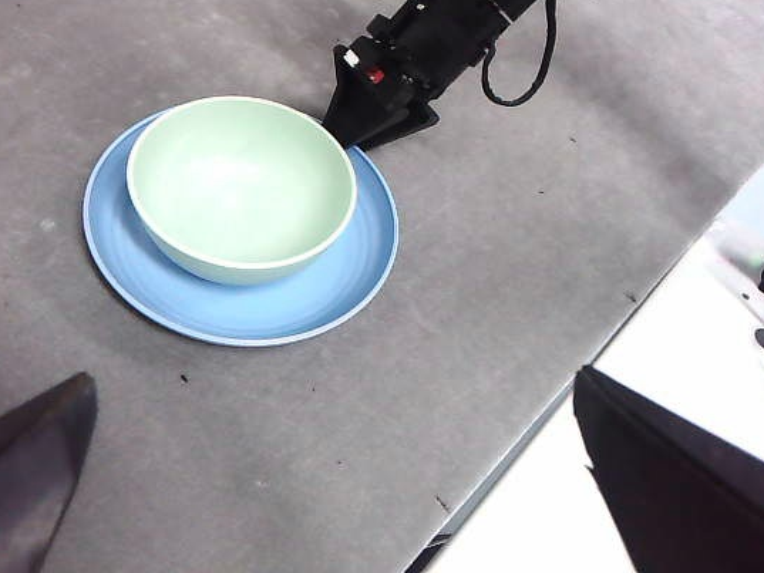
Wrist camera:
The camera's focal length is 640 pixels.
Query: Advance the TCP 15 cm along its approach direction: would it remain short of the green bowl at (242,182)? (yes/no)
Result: yes
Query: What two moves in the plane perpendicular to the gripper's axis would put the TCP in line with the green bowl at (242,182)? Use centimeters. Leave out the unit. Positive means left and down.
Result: (+6.8, +5.4)
